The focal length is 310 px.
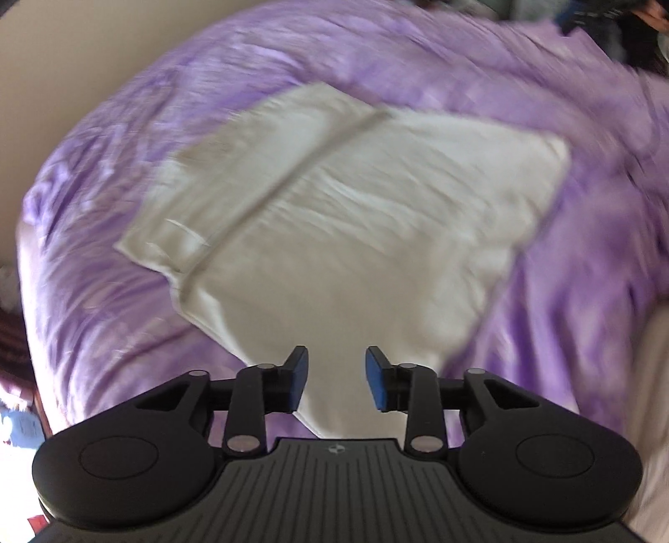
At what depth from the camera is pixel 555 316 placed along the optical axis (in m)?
0.23

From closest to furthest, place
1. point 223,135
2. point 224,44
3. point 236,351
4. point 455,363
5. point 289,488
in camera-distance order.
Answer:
point 289,488 < point 455,363 < point 236,351 < point 223,135 < point 224,44

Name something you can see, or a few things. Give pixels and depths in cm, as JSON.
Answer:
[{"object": "white garment", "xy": [334, 208], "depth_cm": 40.0}, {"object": "purple bedspread", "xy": [125, 292], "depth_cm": 37.9}]

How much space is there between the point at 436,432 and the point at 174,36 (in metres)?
2.19

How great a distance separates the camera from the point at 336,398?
0.877ft

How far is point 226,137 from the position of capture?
0.54 m

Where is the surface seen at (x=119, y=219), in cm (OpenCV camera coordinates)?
(-40.2, -11.1, 47.3)

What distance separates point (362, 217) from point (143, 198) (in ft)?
1.35

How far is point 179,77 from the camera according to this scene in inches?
30.21

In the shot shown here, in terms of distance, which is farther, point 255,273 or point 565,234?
point 255,273

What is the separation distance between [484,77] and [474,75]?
0.02 meters

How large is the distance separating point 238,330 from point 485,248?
281mm

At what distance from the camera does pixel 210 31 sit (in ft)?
2.95

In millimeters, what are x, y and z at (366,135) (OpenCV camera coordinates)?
(50, -230, 463)

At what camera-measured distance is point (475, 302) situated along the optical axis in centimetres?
27.3

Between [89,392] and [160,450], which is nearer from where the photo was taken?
[160,450]

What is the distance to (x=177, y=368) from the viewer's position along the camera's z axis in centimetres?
28.8

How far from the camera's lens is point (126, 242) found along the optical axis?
1.456ft
